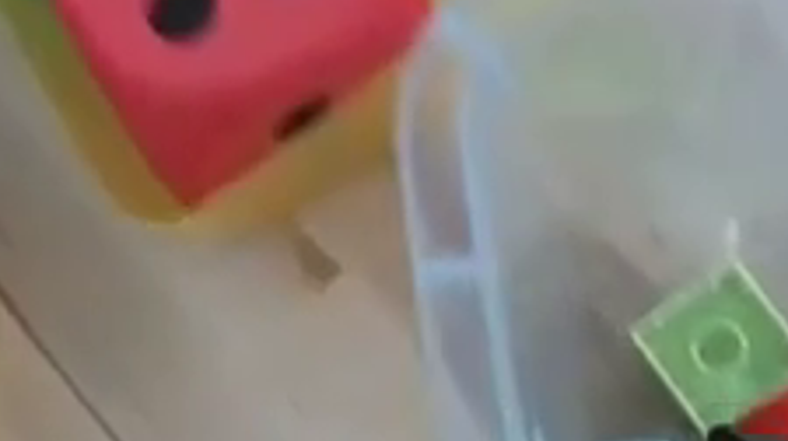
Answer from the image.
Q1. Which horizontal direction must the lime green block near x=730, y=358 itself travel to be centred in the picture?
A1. Left

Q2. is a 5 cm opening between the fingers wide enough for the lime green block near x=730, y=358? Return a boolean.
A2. True

